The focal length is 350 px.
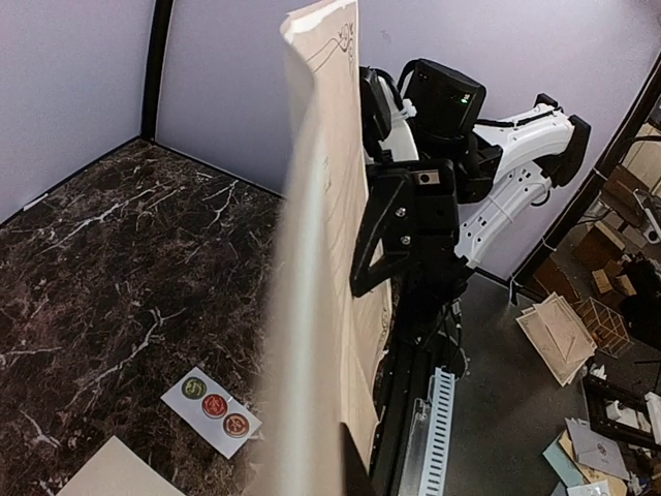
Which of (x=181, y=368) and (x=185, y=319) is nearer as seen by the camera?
(x=181, y=368)

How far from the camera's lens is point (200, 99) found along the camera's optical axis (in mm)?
762

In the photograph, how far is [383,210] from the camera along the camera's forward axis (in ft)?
0.67

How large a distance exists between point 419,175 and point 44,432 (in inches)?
18.79

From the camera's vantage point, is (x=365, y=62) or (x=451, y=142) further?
(x=365, y=62)

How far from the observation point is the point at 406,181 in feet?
0.71

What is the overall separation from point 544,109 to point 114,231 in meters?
0.71

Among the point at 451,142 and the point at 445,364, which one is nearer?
the point at 451,142

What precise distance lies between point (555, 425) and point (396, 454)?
358mm

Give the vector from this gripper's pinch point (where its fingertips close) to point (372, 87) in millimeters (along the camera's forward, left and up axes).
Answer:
(92, -26, 145)

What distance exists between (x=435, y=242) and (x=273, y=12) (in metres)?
0.62

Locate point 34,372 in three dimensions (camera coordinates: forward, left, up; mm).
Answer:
(333, 369, -158)

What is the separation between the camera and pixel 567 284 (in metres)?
1.73

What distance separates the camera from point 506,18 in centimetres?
48.4

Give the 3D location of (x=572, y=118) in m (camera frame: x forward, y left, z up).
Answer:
(0.381, -0.346, 0.181)

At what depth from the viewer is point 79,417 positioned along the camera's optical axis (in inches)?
12.69

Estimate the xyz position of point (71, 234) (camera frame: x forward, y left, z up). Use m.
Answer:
(0.509, 0.433, 0.027)

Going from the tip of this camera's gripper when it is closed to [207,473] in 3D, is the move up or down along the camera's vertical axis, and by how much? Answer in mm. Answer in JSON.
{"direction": "down", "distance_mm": 202}

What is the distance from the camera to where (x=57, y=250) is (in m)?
0.47

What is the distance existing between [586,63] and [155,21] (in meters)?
0.91

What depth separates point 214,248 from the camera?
59.6cm

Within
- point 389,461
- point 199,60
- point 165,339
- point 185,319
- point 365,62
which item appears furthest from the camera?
point 199,60

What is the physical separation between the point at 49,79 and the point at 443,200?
0.68 m

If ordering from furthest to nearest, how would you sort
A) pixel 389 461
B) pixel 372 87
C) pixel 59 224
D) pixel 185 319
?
1. pixel 59 224
2. pixel 185 319
3. pixel 389 461
4. pixel 372 87

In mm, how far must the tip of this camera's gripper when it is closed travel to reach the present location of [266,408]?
371

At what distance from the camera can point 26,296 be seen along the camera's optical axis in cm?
39.8

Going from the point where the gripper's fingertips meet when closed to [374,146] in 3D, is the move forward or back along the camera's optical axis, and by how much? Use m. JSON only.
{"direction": "forward", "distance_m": 0.134}
